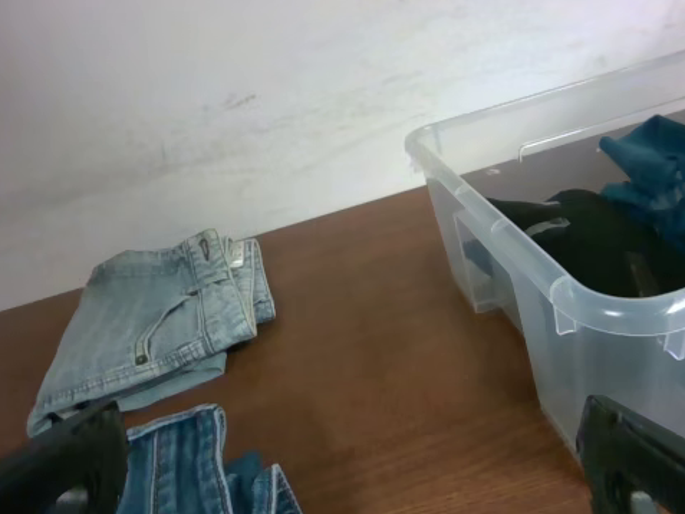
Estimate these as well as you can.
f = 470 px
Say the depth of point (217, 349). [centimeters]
39.2
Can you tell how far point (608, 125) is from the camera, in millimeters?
395
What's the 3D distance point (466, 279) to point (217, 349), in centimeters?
21.4
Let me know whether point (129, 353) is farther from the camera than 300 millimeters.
Yes.
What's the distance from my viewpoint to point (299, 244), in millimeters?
582
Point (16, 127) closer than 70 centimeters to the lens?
Yes.
